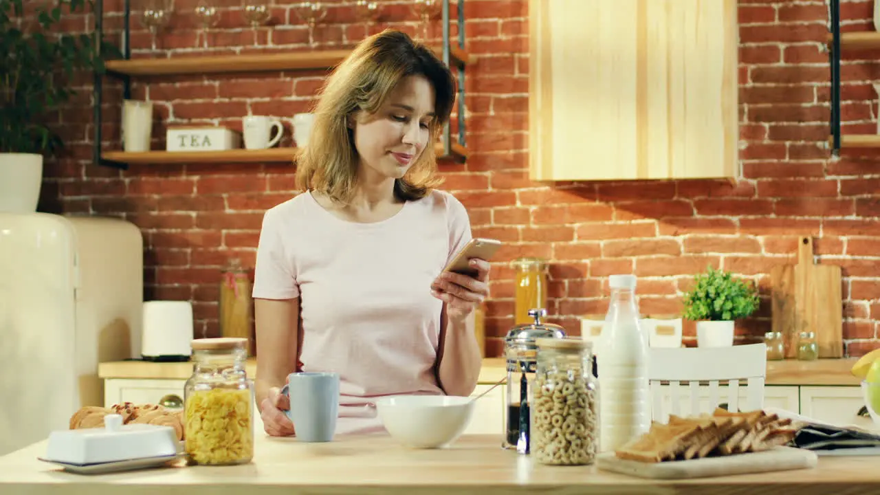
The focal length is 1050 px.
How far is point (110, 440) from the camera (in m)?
1.455
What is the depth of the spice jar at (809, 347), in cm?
353.7
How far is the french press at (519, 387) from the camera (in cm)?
161.3
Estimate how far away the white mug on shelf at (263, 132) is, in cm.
388.5
